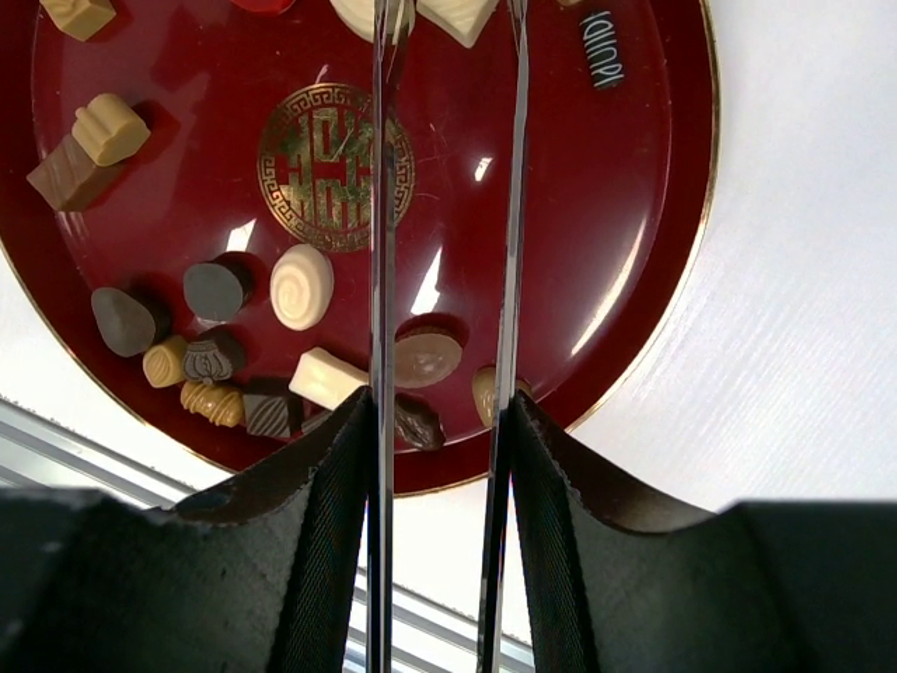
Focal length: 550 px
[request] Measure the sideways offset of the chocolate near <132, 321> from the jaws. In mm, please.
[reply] left by 144 millimeters
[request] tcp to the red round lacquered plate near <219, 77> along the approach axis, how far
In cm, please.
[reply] approx. 14.8 centimeters
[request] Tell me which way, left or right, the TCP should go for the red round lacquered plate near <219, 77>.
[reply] left
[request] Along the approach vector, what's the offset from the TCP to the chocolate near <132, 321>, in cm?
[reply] approx. 8.3 centimeters
